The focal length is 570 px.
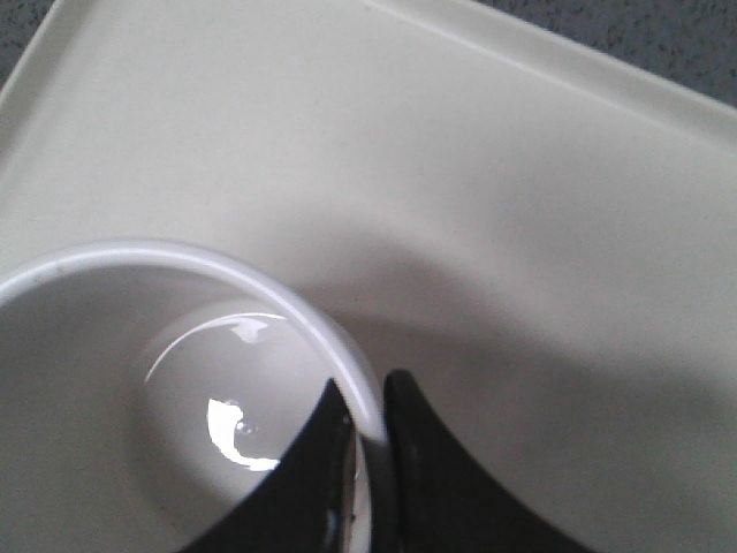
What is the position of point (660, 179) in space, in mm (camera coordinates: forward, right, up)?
(190, 98, 28)

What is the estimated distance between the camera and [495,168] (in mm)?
197

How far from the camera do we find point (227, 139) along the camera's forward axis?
0.689ft

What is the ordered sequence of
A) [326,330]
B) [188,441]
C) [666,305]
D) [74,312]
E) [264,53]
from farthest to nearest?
[264,53]
[666,305]
[188,441]
[74,312]
[326,330]

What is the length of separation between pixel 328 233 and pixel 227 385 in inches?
2.49

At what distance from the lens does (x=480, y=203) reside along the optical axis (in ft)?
0.643

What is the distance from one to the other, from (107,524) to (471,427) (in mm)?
108

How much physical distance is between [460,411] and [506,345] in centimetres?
2.7

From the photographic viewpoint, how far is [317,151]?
0.205 m

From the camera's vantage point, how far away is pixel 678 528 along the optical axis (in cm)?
17.4

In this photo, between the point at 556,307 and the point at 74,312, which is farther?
the point at 556,307

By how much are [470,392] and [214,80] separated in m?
0.146

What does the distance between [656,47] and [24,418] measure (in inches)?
8.71

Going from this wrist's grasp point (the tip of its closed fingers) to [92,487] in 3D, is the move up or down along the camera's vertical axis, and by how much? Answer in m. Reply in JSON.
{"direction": "down", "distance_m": 0.025}

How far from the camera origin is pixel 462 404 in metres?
0.186

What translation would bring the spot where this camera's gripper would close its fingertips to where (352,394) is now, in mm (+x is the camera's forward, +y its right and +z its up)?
(-20, -5, 10)

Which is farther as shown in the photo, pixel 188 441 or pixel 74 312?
pixel 188 441

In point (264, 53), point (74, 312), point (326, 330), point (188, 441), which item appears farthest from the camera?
point (264, 53)

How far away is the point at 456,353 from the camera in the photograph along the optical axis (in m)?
0.189

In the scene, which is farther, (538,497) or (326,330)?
(538,497)

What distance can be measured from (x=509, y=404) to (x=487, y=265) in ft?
0.151

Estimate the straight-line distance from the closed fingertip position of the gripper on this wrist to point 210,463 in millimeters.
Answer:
72

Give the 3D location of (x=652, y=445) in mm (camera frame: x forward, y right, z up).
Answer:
(178, 89, -57)

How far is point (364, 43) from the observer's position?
0.210 metres

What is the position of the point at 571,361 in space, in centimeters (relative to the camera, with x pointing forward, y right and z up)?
(18.5, 6.7, -3.2)

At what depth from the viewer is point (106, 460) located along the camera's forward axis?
0.152 meters

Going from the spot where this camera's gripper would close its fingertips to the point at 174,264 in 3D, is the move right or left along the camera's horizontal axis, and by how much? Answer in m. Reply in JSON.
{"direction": "left", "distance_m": 0.038}
